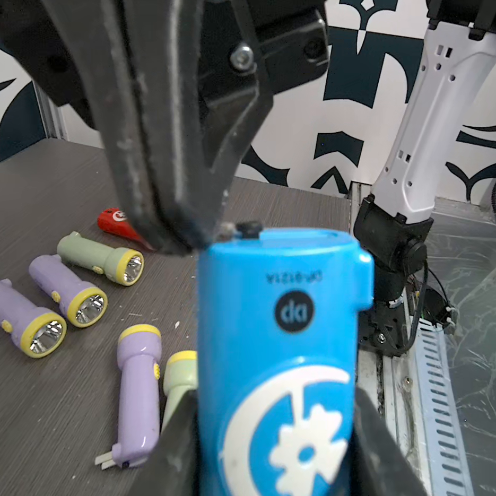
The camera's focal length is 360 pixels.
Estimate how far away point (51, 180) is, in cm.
70.0
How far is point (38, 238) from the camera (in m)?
0.559
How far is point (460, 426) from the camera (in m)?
0.385
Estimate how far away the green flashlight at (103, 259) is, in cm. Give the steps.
Real size ≈ 12.7 cm
Endpoints: (58, 245), (142, 271)
Size in pixels = √((142 − 58)² + (271 − 245)²) = 88 px
Distance = focal length × real size ÷ size in pixels = 360 × 12.7 ÷ 88 = 52.0 cm
